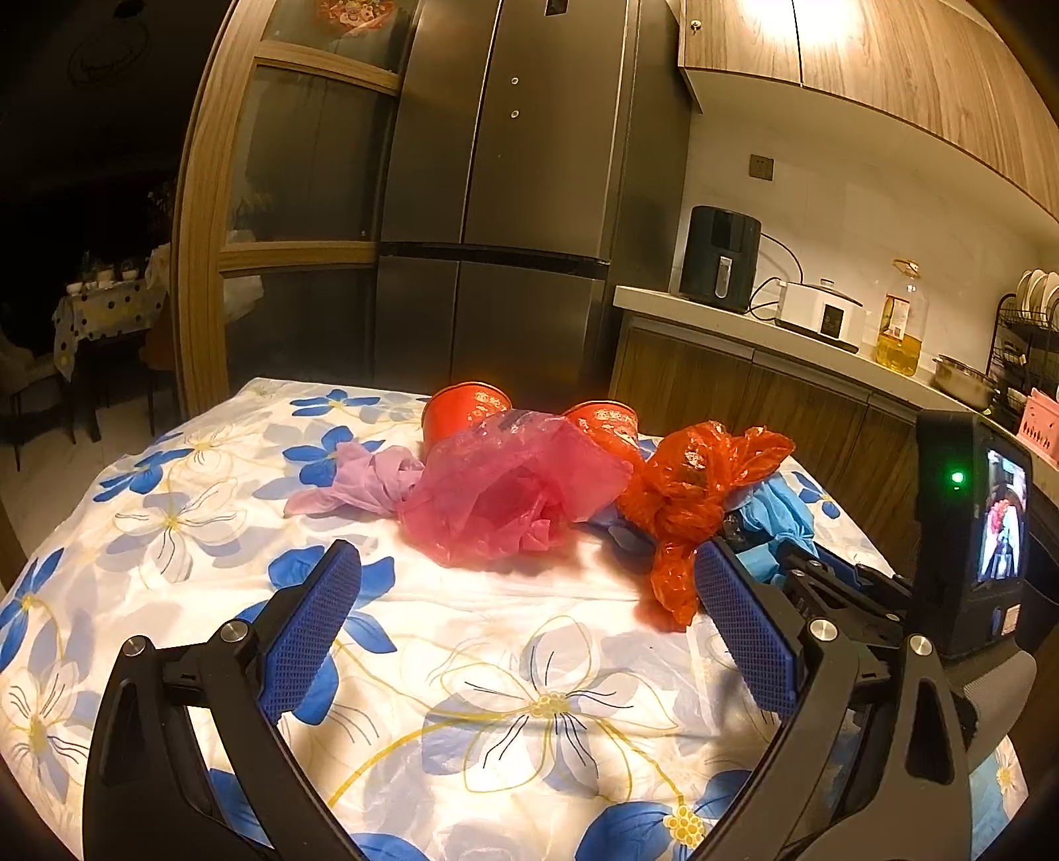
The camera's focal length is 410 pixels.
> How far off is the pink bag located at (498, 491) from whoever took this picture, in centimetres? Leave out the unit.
21.7
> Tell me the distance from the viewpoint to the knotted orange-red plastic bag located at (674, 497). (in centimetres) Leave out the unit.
20.9
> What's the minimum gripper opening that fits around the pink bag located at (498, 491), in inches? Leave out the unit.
3.1
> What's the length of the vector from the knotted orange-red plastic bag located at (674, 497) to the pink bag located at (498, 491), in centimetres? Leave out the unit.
9.5
